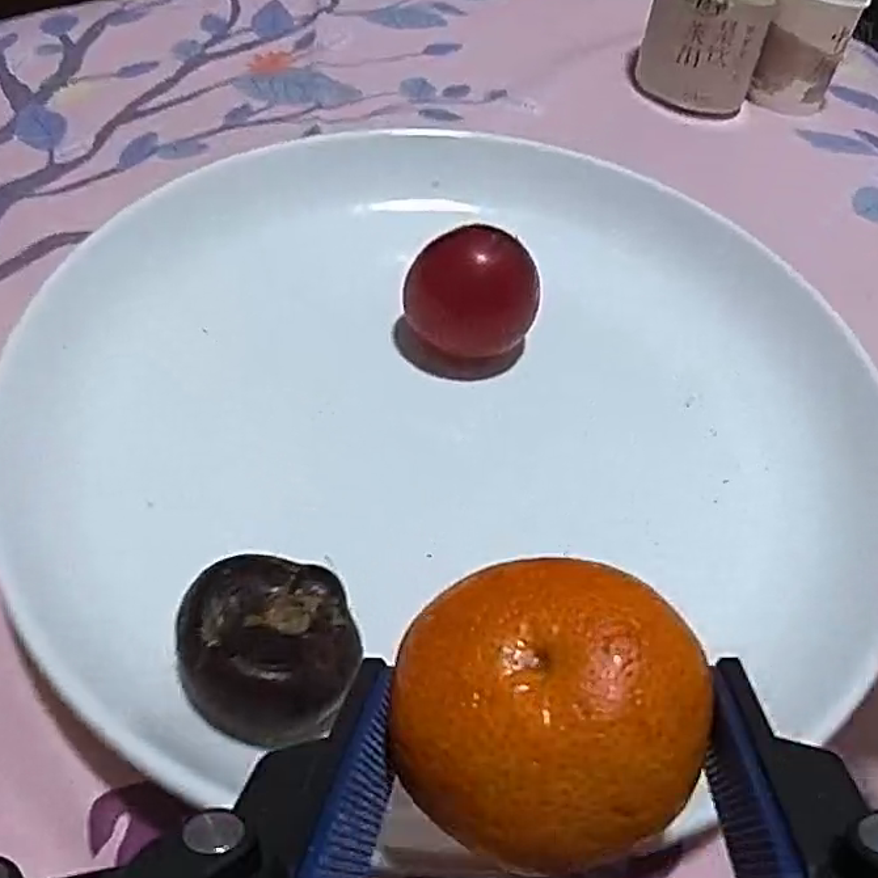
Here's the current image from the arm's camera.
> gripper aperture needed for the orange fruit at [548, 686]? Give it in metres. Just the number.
0.044
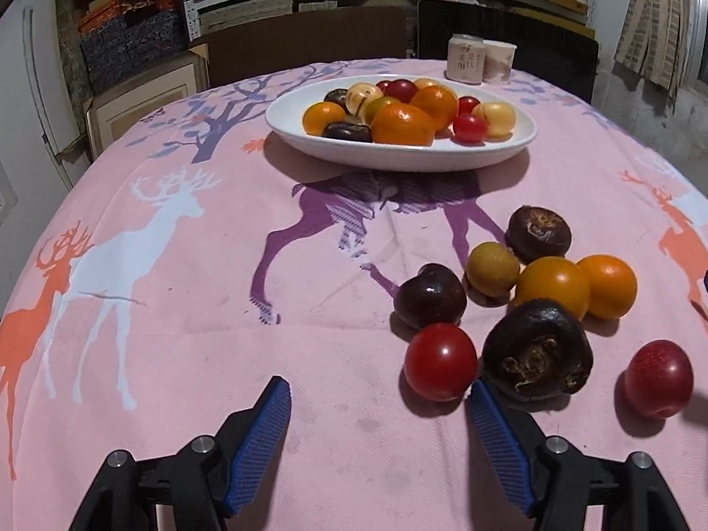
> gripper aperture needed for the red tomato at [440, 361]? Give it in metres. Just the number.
0.027
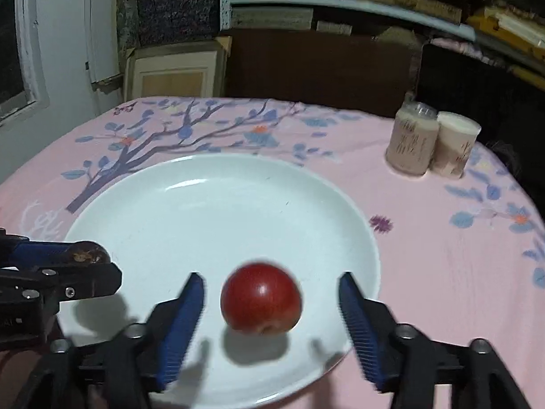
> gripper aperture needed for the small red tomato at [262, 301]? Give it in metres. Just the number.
0.040
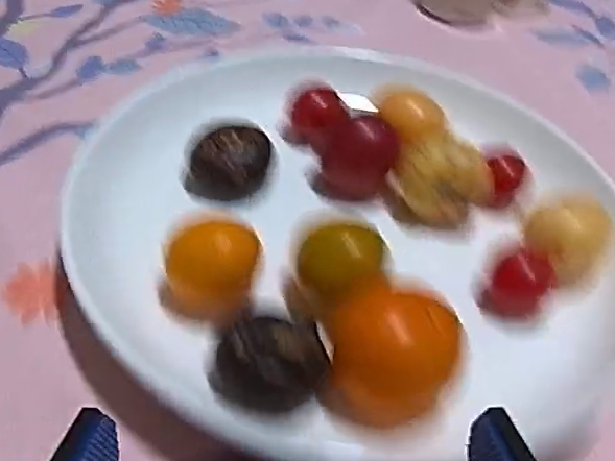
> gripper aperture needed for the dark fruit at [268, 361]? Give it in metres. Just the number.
0.037
